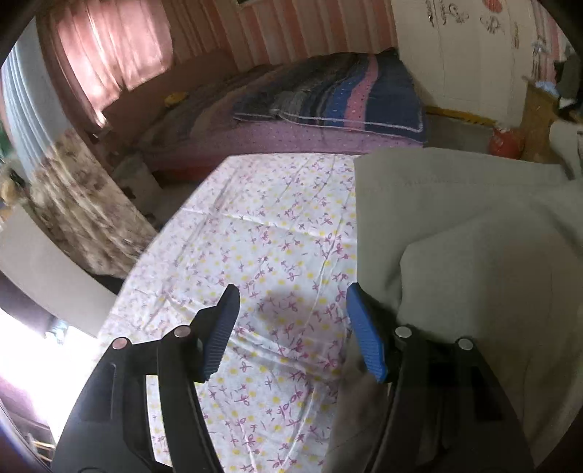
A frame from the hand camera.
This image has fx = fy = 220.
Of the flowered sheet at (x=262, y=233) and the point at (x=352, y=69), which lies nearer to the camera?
The nearer to the camera, of the flowered sheet at (x=262, y=233) and the point at (x=352, y=69), is the flowered sheet at (x=262, y=233).
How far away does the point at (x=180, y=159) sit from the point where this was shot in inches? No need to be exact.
From where the picture was taken, the point at (x=180, y=159) is about 57 in away.
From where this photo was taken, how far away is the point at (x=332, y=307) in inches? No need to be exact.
The picture puts the point at (x=332, y=307) at a depth of 5 in.
